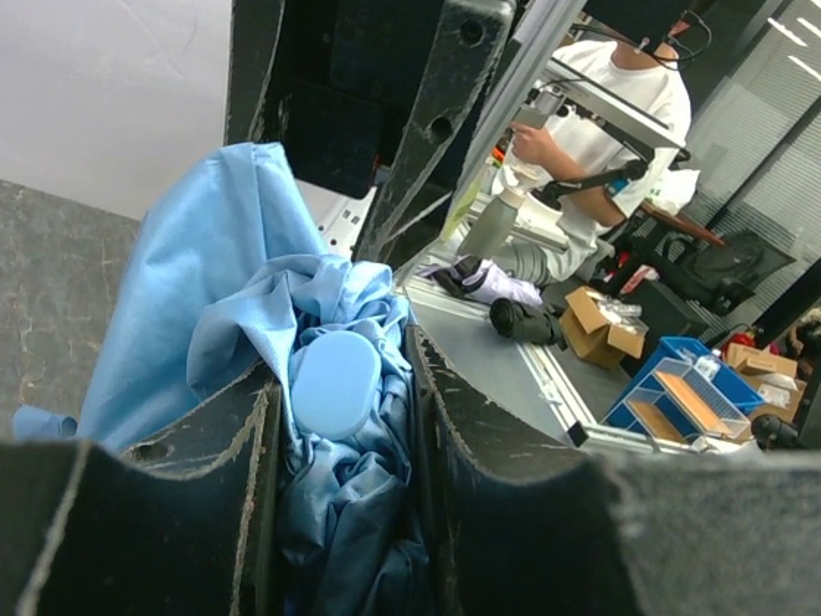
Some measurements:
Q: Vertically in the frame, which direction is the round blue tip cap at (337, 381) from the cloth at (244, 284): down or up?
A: Down.
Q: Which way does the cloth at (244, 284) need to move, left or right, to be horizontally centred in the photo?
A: Right.
